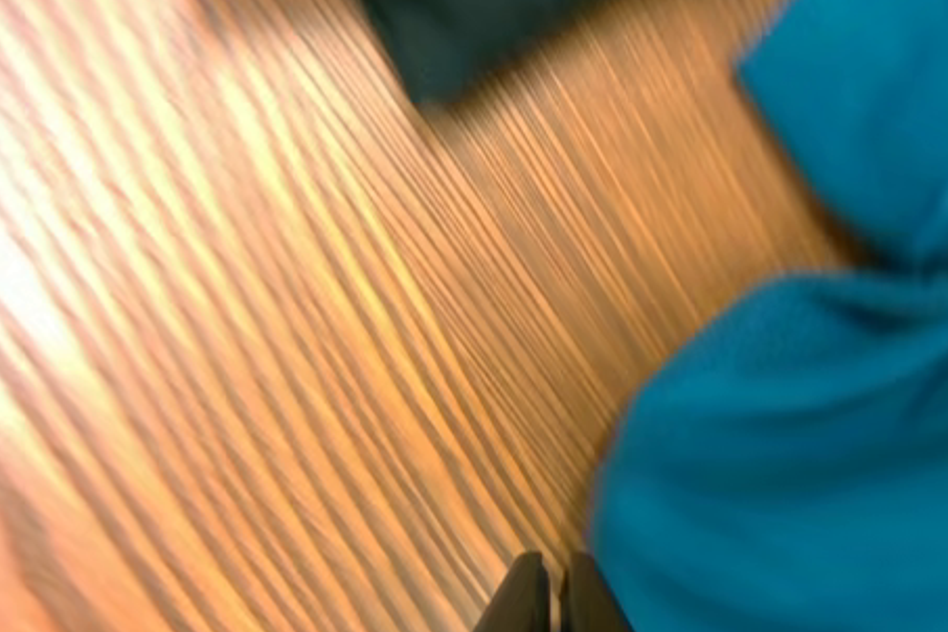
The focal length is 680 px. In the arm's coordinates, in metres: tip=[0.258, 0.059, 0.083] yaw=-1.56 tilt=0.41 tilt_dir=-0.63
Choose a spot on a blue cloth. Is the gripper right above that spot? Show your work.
Blue cloth: pixel (911, 530)
Where the gripper would land: (470, 422)
Offset right in the picture ≈ 0.147 m
Offset up in the picture ≈ -0.043 m
Picture right, in the arm's axes = (cos(yaw), sin(yaw)) = (cos(-1.56), sin(-1.56)) = (0.011, -1.000)
Picture up, in the arm's axes = (-sin(yaw), cos(yaw)) = (1.000, 0.011)
Move = offset right × picture right + offset up × picture up = 0.147 × (0.011, -1.000) + (-0.043) × (1.000, 0.011) = (-0.041, -0.147) m
Target = tip + move = (0.258, 0.059) + (-0.041, -0.147) = (0.217, -0.088) m
Length of the move = √((-0.041)² + (-0.147)²) = 0.153 m
Lined up (within 0.02 m)? 0.153 ≥ 0.02, so no
